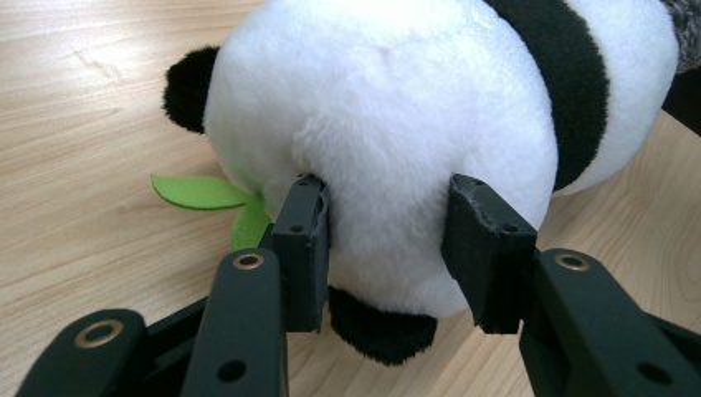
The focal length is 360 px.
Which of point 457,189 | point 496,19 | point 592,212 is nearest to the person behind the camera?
point 457,189

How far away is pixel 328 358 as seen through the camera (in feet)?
0.473

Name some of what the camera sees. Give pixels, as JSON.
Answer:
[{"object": "green felt leaf", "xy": [199, 192]}]

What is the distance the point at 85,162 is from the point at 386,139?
148mm

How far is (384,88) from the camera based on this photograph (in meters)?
0.093

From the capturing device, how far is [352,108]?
9.3cm

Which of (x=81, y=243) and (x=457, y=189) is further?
(x=81, y=243)

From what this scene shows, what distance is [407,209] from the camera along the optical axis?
0.093m

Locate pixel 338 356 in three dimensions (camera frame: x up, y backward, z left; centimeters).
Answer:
(-6.4, -14.6, 0.5)

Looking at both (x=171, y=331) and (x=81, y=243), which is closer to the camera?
(x=171, y=331)

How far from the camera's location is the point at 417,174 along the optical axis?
0.092 meters

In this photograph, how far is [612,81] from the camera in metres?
0.137

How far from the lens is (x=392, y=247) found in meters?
0.095

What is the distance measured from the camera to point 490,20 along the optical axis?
12.4cm

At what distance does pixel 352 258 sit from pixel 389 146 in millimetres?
31

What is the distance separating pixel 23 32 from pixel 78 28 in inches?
0.98

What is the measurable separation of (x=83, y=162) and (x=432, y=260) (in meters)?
0.161

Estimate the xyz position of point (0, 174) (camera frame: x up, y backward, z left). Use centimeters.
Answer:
(1.0, -14.8, 14.5)
